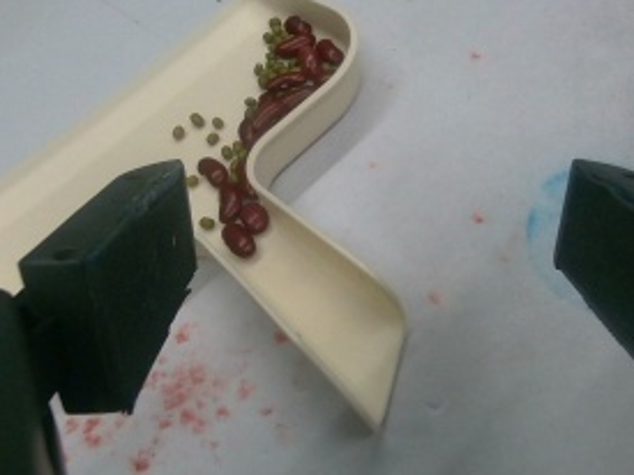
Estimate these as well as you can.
[request] Is the surface at (563, 441) farther from the camera than the surface at (317, 81)?
[reply] No
[request] Is the surface at (399, 84) farther from the camera than the surface at (559, 169)?
[reply] Yes
[request] Is the surface at (176, 127) farther from the camera than the surface at (21, 121)?
[reply] No
[request] Tell me how far into the scene the surface at (337, 234) sits, measured from the camera.
[reply] About 0.160 m
[request] Find the real distance, not the image one, between the surface at (559, 169) and the surface at (21, 121).
[reply] About 0.232 m
[request] How distant is the surface at (399, 84) from the surface at (337, 234)?
[reply] About 0.067 m
